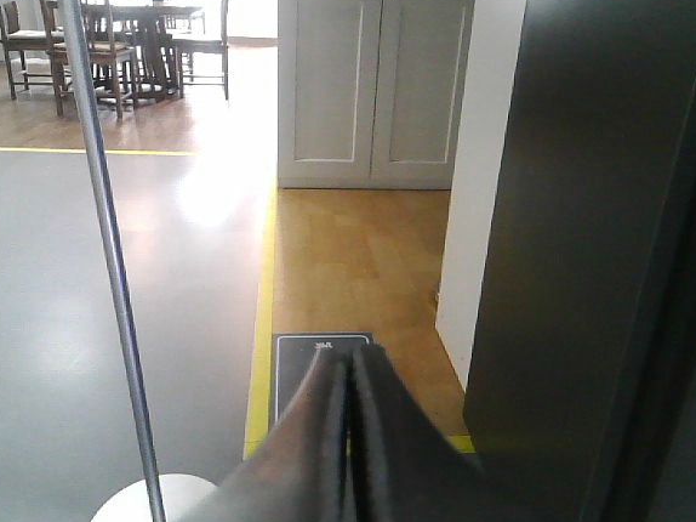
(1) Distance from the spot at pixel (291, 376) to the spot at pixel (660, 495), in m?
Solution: Straight line: 1.406m.
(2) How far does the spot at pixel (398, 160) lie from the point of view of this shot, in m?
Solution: Maybe 3.164m.
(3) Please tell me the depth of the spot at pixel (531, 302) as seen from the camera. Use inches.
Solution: Approximately 42.7in.
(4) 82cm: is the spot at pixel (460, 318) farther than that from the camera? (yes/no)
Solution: Yes.
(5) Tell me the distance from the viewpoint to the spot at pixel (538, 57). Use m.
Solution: Estimated at 1.039m.
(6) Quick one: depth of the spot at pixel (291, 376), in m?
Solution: The depth is 1.703m.
